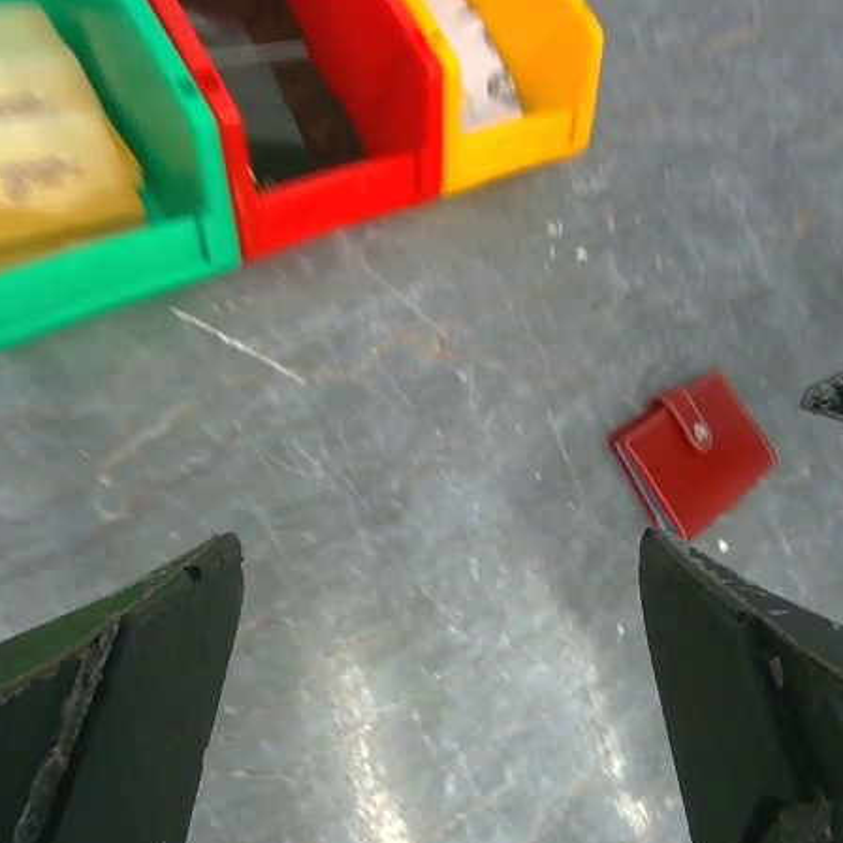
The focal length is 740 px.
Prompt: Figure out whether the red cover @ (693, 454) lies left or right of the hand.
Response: For the red cover @ (693, 454), it's right.

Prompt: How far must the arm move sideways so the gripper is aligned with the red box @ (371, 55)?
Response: Roughly 0.036 meters to the left for the red box @ (371, 55).

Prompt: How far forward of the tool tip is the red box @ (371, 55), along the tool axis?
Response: Close to 0.316 meters.

